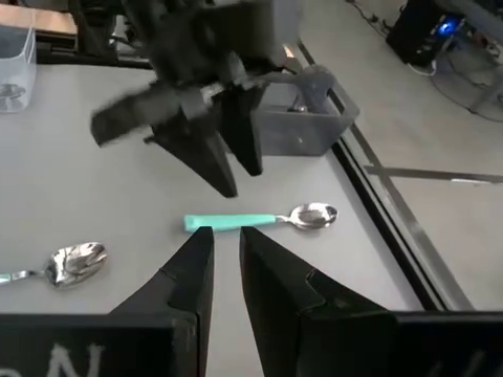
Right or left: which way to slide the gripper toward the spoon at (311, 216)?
right

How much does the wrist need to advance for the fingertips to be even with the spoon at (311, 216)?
around 275 millimetres

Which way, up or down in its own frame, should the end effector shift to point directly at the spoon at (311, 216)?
down

